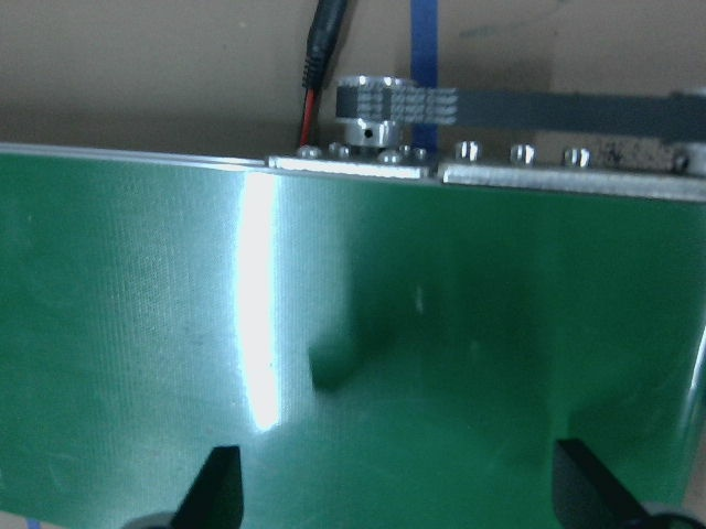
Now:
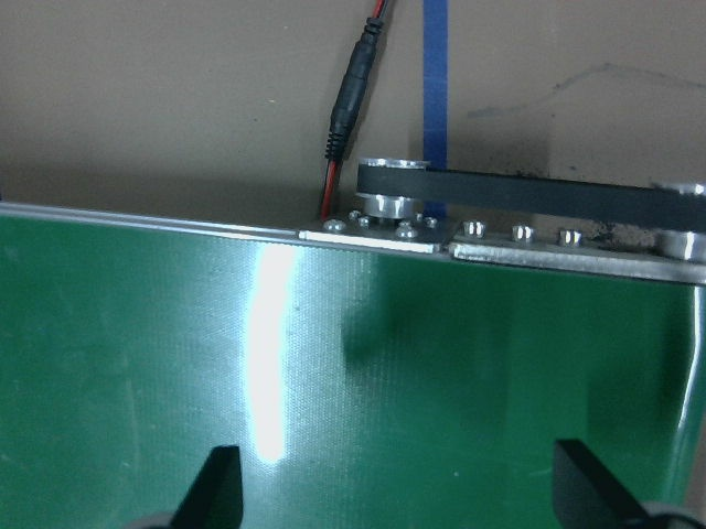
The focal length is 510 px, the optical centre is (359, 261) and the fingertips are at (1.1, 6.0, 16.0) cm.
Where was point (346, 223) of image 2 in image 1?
[323, 150]
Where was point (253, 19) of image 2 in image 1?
out of view
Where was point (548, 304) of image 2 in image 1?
[552, 231]
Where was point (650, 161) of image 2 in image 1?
[666, 82]
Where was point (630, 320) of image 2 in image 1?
[645, 247]
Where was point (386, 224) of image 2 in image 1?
[368, 153]
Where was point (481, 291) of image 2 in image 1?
[475, 219]
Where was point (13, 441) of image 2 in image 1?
out of view
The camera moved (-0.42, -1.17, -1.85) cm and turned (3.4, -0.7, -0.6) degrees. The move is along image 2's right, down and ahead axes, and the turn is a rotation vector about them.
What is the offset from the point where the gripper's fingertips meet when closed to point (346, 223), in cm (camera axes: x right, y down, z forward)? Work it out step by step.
In image 1: (323, 150)
Lens distortion: small
With the camera's turn undone = (323, 150) rotated by (-3.4, 0.7, 0.6) degrees = (331, 181)
Shift in y = 181 − 223 = -42 px
Pixels from centre = 181 − 261 = -80 px
Depth = (focal length × move down − pixels from centre × move ahead) / shift = (510 × (-1.17) − (-80) × (-1.85)) / (-42) = (-596.7 − 148) / (-42) = -744.7 / (-42) = 17.7 cm
Right of the camera = (x − centre x) × depth / focal length = (346 − 359) × 17.7 / 510 = -0.5 cm
Down from the camera = (y − centre y) × depth / focal length = (223 − 261) × 17.7 / 510 = -1.3 cm
Offset = (right, down, depth) − fingertips = (-0.5, -1.3, 17.7) − (1.1, 6.0, 16.0) = (-1.6, -7.3, 1.7) cm
Is that point where the fingertips would close? no
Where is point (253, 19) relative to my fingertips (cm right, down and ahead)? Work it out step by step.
In image 1: out of view, so can't triangulate
Depth ≈ 22.7 cm
Right of the camera = (x − centre x) × depth / focal length = (253 − 359) × 22.7 / 510 = -4.7 cm
Down from the camera = (y − centre y) × depth / focal length = (19 − 261) × 22.7 / 510 = -10.8 cm
Offset = (right, down, depth) − fingertips = (-4.7, -10.8, 22.7) − (1.1, 6.0, 16.0) = (-5.8, -16.8, 6.7) cm
Is that point where the fingertips would close? no
